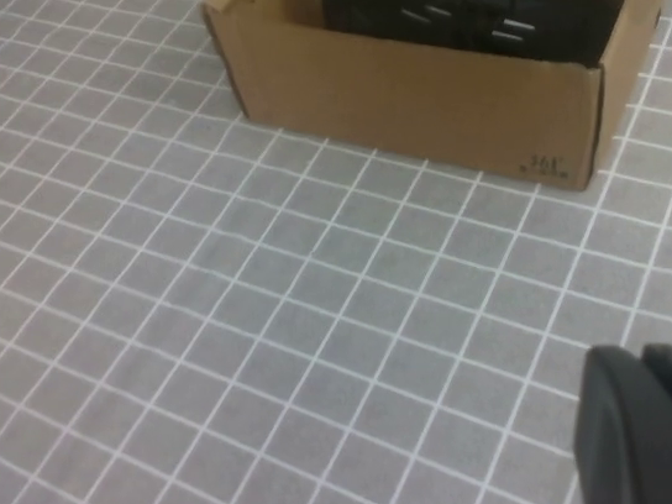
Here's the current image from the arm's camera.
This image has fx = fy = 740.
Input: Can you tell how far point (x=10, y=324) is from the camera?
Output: About 61.3 cm
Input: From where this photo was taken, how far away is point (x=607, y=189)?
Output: About 58.1 cm
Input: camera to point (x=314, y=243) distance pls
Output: About 60.3 cm
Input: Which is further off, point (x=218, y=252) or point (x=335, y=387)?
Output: Point (x=218, y=252)
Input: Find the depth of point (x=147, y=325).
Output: About 58.6 cm
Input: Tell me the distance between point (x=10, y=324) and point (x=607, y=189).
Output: About 49.0 cm
